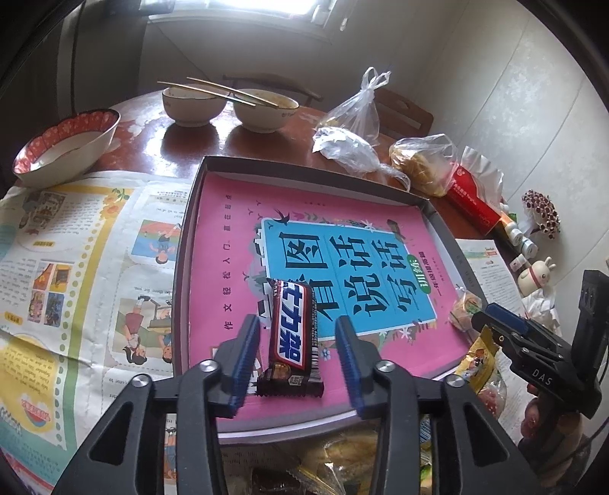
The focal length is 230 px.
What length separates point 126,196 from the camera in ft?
0.61

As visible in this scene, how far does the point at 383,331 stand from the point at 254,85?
1.21 meters

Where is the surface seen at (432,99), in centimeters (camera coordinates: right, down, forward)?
(74.5, -90.7, 93.2)

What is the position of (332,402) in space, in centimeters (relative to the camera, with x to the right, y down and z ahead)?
(2.2, 9.3, 13.4)

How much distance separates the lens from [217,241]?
0.585 ft

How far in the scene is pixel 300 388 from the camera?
0.13m

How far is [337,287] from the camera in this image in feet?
0.63

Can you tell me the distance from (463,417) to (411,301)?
17.6cm

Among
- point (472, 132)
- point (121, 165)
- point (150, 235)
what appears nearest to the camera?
point (150, 235)

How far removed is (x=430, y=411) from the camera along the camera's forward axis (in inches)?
2.42

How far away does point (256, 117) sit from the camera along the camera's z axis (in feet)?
1.03

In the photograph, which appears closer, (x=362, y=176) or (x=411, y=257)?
(x=411, y=257)

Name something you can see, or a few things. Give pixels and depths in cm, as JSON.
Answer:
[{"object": "grey tray", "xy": [187, 236], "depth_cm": 14.9}, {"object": "bar", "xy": [292, 332], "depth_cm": 13.7}, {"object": "pink book", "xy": [228, 244], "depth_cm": 18.2}]

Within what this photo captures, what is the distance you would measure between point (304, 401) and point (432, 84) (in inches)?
60.49

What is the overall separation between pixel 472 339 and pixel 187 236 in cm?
28.8

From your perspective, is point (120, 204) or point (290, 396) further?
point (120, 204)

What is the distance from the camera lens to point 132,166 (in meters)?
0.21

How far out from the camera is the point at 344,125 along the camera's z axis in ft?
1.33
